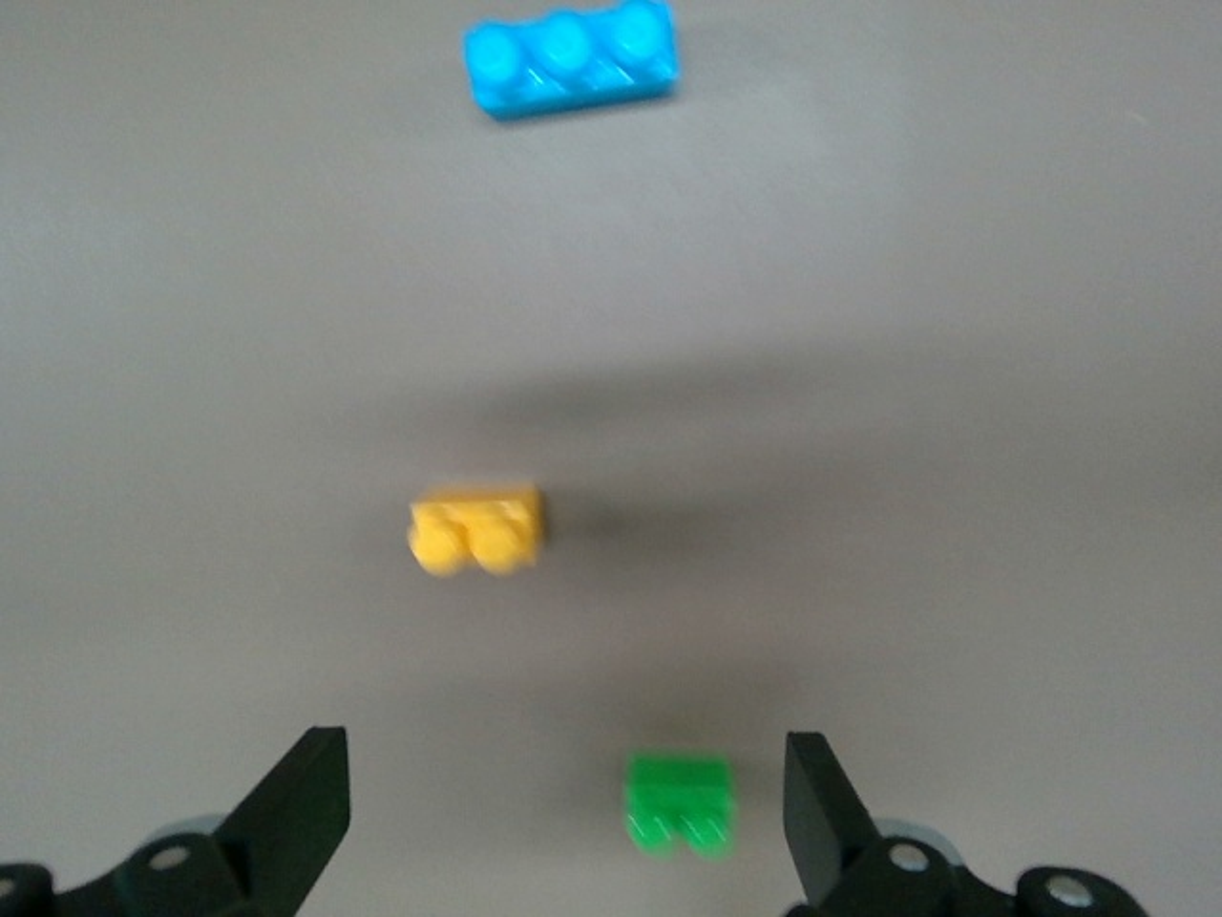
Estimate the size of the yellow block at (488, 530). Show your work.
Physical span ≈ 7.4 cm
Edge pixels: (407, 534), (542, 528)
Span in the image = √((542 − 407)² + (534 − 528)²) = 135 px
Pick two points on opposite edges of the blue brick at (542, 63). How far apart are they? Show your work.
Physical span ≈ 9.0 cm
Edge pixels: (471, 74), (673, 43)
Span in the image = √((673 − 471)² + (74 − 43)²) = 204 px
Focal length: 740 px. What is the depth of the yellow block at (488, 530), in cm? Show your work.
Depth = focal length × physical span / span in the image = 740 × 7.4 / 135 = 40.6 cm
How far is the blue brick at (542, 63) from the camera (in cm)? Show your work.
Depth = focal length × physical span / span in the image = 740 × 9.0 / 204 = 32.6 cm
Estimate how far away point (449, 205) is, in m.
0.387
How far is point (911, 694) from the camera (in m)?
0.455
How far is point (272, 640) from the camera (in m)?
0.463
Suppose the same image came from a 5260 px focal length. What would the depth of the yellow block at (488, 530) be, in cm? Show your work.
Depth = focal length × physical span / span in the image = 5260 × 7.4 / 135 = 288.3 cm
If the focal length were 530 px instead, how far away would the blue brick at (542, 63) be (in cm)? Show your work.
Depth = focal length × physical span / span in the image = 530 × 9.0 / 204 = 23.4 cm
